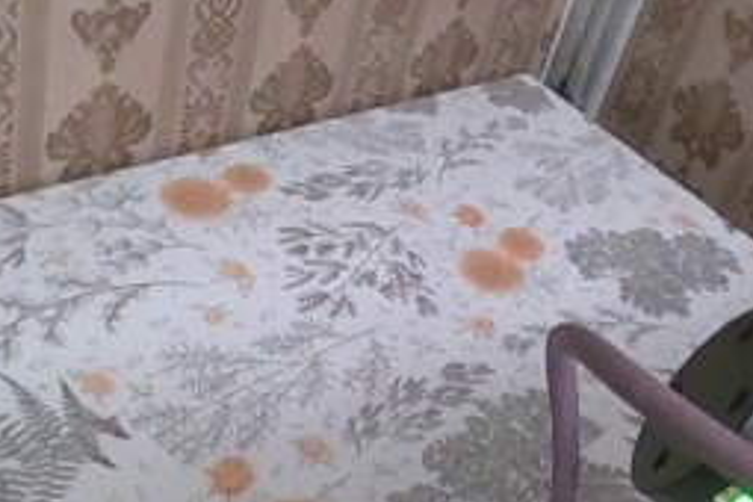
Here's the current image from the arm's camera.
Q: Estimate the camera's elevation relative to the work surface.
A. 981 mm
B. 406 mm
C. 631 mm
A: B. 406 mm
